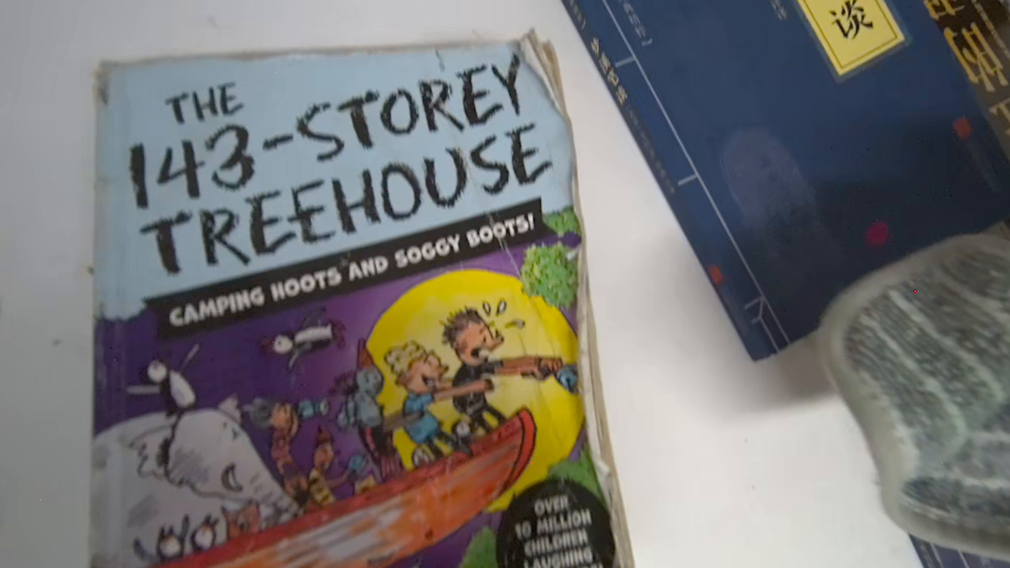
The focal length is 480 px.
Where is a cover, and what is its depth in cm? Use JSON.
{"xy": [349, 407], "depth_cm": 12.8}
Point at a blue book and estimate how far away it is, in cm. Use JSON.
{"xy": [804, 112], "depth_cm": 18.5}
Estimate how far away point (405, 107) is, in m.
0.145
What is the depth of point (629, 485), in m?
0.160
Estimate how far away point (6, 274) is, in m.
0.133
